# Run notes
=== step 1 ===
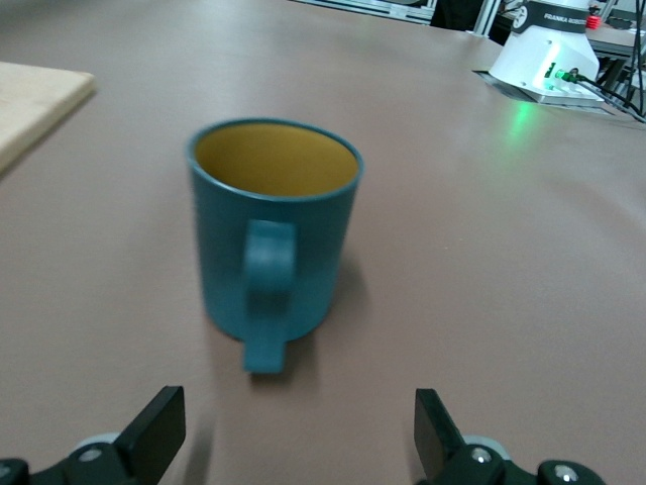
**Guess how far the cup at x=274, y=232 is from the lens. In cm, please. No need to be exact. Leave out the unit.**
15

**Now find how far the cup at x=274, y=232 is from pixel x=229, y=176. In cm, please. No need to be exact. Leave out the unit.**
7

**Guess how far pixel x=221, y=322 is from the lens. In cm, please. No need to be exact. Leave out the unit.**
20

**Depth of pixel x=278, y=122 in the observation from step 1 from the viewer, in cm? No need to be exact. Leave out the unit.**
20

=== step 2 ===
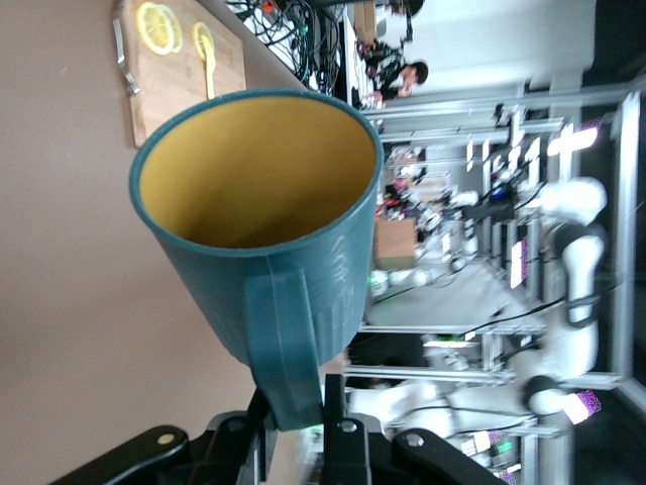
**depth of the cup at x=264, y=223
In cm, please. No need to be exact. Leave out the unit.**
18

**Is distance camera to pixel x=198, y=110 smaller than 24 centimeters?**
Yes

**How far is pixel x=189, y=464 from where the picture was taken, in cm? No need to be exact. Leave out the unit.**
11

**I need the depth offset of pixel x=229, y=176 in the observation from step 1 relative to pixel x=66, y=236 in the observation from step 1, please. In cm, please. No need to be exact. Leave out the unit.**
-4

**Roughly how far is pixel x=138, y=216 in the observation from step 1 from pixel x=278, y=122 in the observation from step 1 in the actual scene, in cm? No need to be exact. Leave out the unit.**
14

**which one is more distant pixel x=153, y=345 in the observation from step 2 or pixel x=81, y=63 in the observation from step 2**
pixel x=153, y=345 in the observation from step 2

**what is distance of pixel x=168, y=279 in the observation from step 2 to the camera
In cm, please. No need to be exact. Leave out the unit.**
55

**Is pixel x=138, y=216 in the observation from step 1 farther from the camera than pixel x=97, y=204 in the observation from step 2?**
No

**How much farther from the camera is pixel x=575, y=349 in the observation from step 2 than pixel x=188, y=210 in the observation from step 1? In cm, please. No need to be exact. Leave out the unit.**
63

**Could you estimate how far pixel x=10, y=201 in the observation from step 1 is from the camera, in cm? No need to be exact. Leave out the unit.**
27

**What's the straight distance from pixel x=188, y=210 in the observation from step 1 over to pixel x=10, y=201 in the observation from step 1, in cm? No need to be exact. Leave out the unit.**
12

